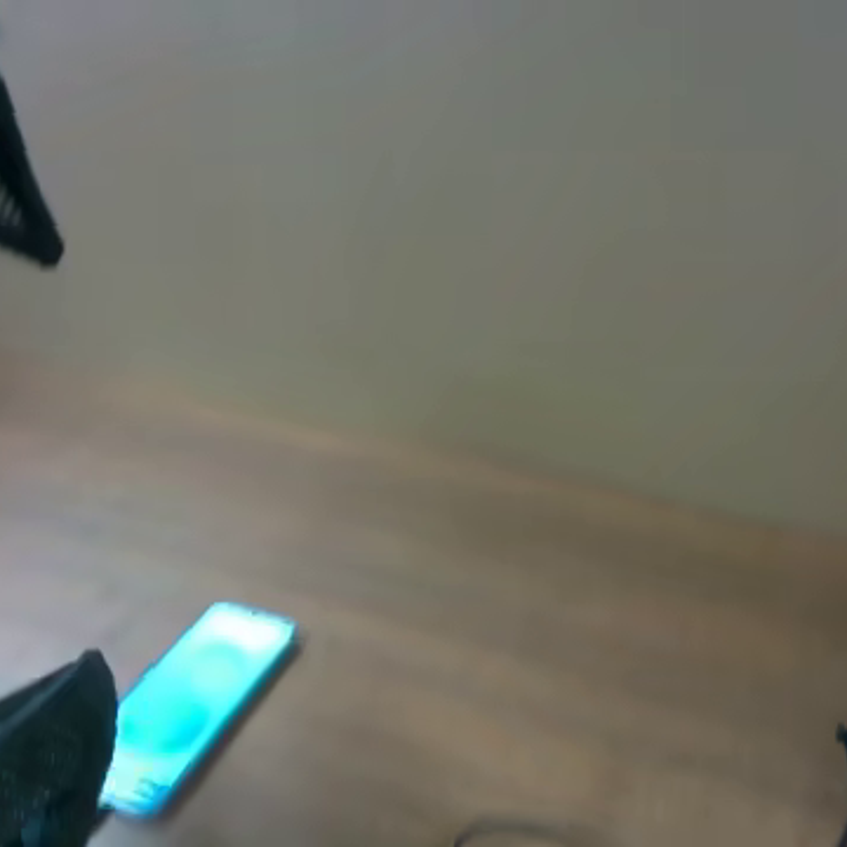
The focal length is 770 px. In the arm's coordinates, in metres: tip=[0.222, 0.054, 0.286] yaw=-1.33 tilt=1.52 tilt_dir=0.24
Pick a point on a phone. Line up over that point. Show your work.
Phone: pixel (205, 681)
Where the gripper would land: below the image
Gap right in the image ≈ -0.156 m
Gap up in the image ≈ 0.275 m
Image right, in the arm's axes = (cos(yaw), sin(yaw)) = (cos(-1.33), sin(-1.33)) = (0.238, -0.971)
Image up, in the arm's axes = (-sin(yaw), cos(yaw)) = (0.971, 0.238)
Move = gap right × image right + gap up × image up = -0.156 × (0.238, -0.971) + 0.275 × (0.971, 0.238) = (0.230, 0.217) m
Goal = tip + move = (0.222, 0.054) + (0.230, 0.217) = (0.452, 0.271) m
Length of the move = √(0.230² + 0.217²) = 0.316 m
Lined up before the move (within 0.02 m)? 0.316 ≥ 0.02, so no
